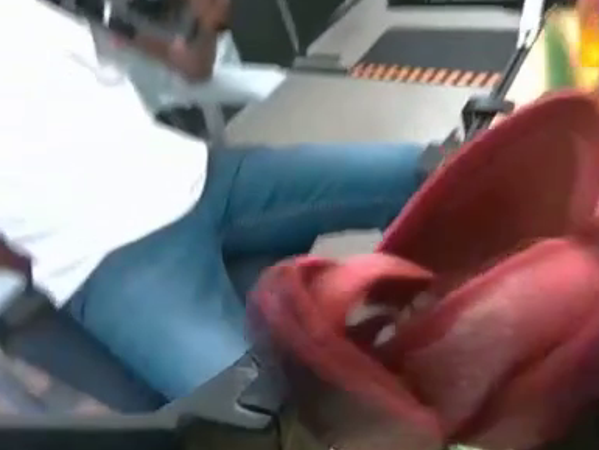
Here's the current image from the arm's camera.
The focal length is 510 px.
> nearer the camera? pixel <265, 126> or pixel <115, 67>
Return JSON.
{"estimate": "pixel <115, 67>"}
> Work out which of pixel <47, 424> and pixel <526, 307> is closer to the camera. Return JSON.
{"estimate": "pixel <47, 424>"}
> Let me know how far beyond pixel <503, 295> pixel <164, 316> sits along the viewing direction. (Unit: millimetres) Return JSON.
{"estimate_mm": 688}
